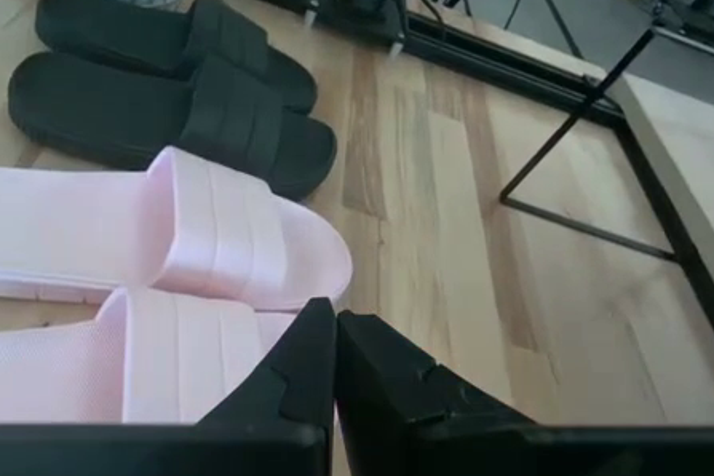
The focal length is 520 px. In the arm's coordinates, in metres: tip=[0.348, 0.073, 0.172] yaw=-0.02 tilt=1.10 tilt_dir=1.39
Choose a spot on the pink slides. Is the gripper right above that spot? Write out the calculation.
Pink slides: pixel (139, 234)
Spot straight below the gripper: below the image
Gap right in the image ≈ -0.049 m
Gap up in the image ≈ 0.143 m
Image right, in the arm's axes = (cos(yaw), sin(yaw)) = (cos(-0.02), sin(-0.02)) = (1.000, -0.020)
Image up, in the arm's axes = (-sin(yaw), cos(yaw)) = (0.020, 1.000)
Move = gap right · image right + gap up · image up = -0.049 · (1.000, -0.020) + 0.143 · (0.020, 1.000) = (-0.046, 0.144) m
Goal = tip + move = (0.348, 0.073) + (-0.046, 0.144) = (0.302, 0.217) m
Length of the move = √((-0.046)² + 0.144²) = 0.151 m
Lined up (within 0.02 m)? 0.151 ≥ 0.02, so no
